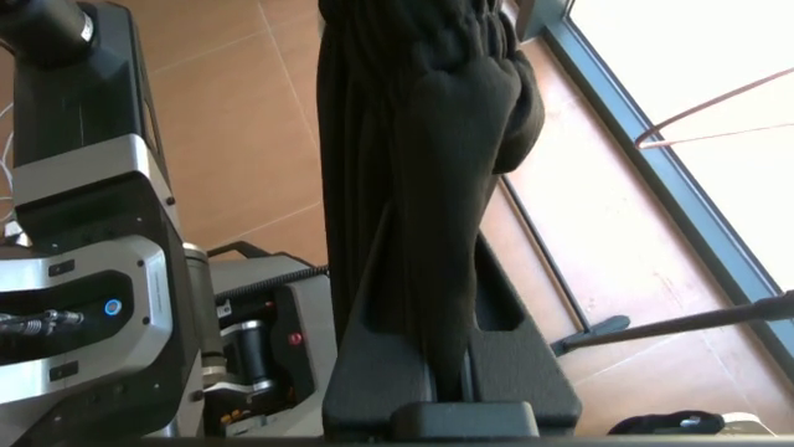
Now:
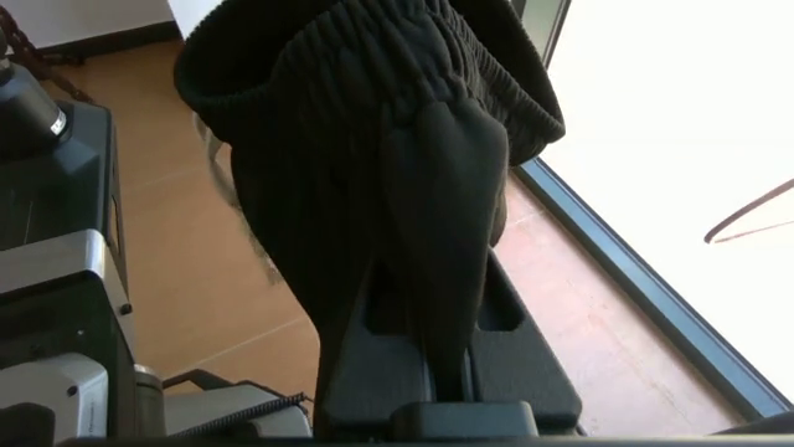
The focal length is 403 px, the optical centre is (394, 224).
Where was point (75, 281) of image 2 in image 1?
[128, 178]
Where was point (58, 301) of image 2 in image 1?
[118, 194]
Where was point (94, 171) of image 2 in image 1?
[126, 77]
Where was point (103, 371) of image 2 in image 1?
[160, 249]
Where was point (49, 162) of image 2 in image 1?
[86, 68]
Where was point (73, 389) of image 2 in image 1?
[141, 261]
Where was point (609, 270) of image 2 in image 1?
[637, 162]
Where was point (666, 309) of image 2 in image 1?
[686, 204]
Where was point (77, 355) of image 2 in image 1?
[140, 237]
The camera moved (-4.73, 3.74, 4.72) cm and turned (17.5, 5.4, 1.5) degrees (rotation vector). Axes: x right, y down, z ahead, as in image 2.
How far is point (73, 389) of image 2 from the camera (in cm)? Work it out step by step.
Same point in image 1: (141, 261)
Lens distortion: small
Corrected for the turn = (141, 261) rotated by (-17.5, -5.4, -1.5) degrees = (62, 409)
Shift in y = 409 - 389 = 20 px
Pixels from centre = 409 - 224 = 185 px
Depth = (focal length · move down - pixels from centre · move ahead) / shift = (403 · 3.74 - 185 · 4.72) / 20 = (1507.22 - 873.2) / 20 = 634.02 / 20 = 31.7 cm
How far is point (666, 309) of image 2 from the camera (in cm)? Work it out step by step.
Same point in image 1: (686, 204)
Lens distortion: small
Corrected for the turn = (686, 204) rotated by (-17.5, -5.4, -1.5) degrees = (640, 320)
Shift in x = 640 - 666 = -26 px
Pixels from centre = 640 - 394 = 246 px
Depth = (focal length · move right - pixels from centre · move ahead) / shift = (403 · (-4.73) - 246 · 4.72) / (-26) = (-1906.19 - 1161.12) / (-26) = -3067.31 / (-26) = 118.0 cm
